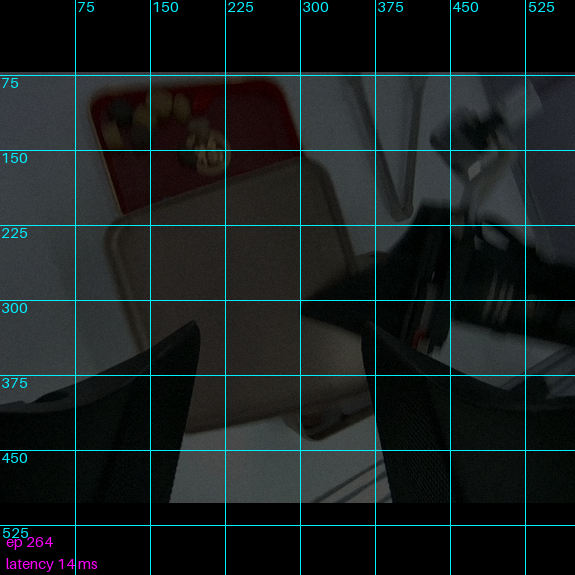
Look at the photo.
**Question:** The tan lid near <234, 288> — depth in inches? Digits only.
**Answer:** 11.1

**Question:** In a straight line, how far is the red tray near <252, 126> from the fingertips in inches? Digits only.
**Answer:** 15.6

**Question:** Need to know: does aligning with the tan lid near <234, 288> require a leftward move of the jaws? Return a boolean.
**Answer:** true

